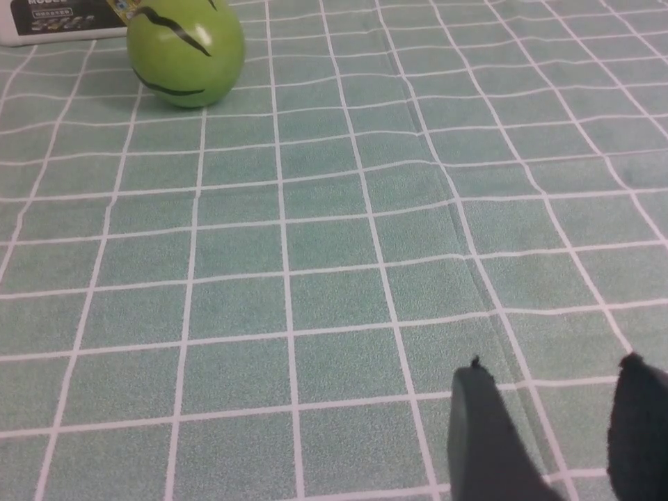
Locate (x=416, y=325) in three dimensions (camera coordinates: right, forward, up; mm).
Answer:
(37, 287, -34)

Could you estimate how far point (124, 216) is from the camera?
0.345 metres

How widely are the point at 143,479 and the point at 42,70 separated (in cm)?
35.9

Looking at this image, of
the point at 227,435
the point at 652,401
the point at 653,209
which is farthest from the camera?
the point at 653,209

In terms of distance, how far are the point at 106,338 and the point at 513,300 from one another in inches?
7.40

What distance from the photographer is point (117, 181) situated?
0.369 m

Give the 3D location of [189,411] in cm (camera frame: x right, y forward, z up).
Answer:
(-5.9, 25.3, -6.5)

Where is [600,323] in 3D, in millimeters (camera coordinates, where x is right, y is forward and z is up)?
(118, 289, -32)

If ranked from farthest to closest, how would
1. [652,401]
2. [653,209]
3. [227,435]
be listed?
[653,209], [227,435], [652,401]

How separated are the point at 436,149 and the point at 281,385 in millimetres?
195

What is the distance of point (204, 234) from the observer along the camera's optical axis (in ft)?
1.096

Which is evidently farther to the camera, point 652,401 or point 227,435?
point 227,435

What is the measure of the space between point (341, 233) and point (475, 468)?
0.255 m

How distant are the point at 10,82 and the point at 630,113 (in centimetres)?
43.3

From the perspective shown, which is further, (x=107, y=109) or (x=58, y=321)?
(x=107, y=109)

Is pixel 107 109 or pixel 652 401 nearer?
pixel 652 401

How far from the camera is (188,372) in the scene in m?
0.266

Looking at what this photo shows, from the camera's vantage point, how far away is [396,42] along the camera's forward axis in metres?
0.499

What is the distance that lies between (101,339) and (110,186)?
11.9cm

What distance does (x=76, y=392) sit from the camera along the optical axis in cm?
25.8

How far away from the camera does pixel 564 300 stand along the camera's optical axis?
299 millimetres

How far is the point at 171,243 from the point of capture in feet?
1.075

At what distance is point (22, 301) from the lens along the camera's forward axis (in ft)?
0.970
